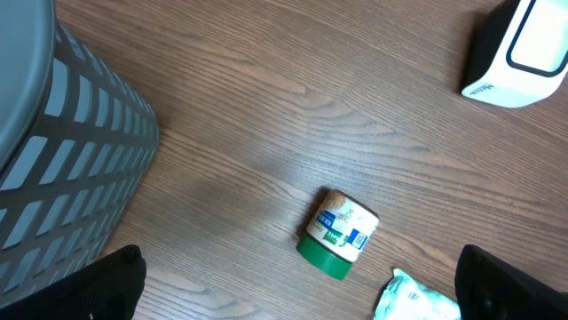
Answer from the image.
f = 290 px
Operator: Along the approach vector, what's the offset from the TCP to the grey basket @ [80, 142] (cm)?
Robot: 7.7
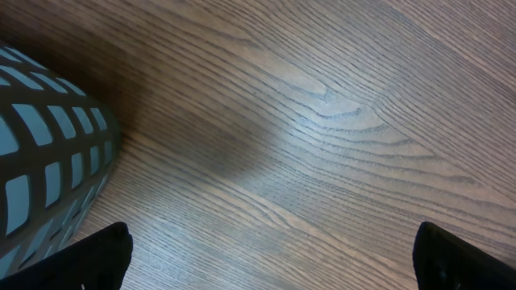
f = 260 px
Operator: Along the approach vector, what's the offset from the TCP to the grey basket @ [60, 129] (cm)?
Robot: 5.0
